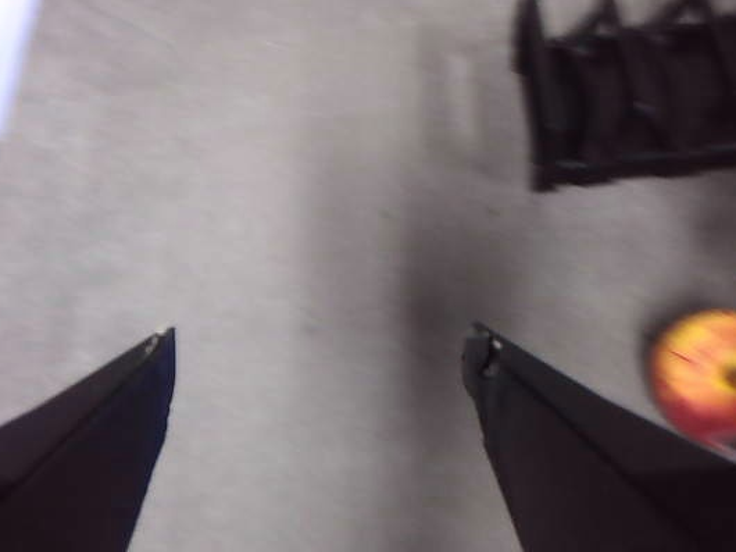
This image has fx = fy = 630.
* **left or right the apple at (707,374):** right
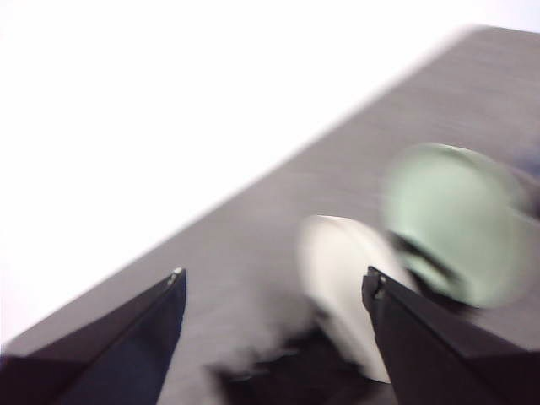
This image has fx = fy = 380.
* **left or right the pale green plate at (452,218):** right
